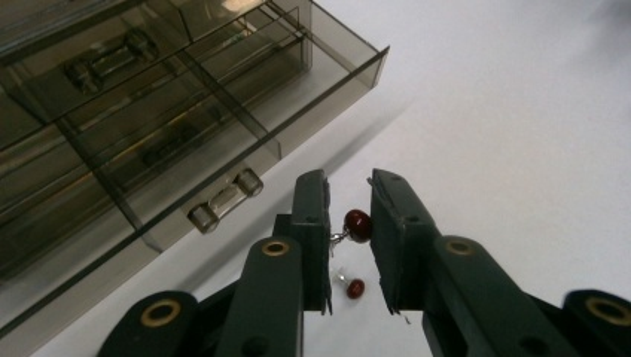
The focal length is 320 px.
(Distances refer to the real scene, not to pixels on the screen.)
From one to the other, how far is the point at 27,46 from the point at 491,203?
234 millimetres

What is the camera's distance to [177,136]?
0.19 meters

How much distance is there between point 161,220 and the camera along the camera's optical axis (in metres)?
0.13

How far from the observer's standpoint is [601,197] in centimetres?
20.3

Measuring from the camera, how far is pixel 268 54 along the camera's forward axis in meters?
0.20

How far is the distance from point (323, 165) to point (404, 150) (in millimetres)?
55

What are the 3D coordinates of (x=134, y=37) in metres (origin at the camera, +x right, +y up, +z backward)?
(-0.074, 0.058, -0.131)

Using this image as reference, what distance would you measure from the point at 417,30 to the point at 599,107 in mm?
147

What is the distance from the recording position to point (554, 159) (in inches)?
8.46

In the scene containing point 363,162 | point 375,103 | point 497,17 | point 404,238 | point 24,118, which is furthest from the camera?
point 497,17

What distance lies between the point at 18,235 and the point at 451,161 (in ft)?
0.82

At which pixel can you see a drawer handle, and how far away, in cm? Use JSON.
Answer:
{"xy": [223, 201], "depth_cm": 14.2}

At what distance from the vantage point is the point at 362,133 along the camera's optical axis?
0.725 ft

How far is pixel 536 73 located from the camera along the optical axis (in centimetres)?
25.1

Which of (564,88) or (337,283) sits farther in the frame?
(564,88)

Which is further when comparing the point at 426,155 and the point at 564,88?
the point at 564,88

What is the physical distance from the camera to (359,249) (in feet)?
0.60

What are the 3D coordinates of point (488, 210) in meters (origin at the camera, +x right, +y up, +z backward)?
(0.106, -0.019, -0.197)
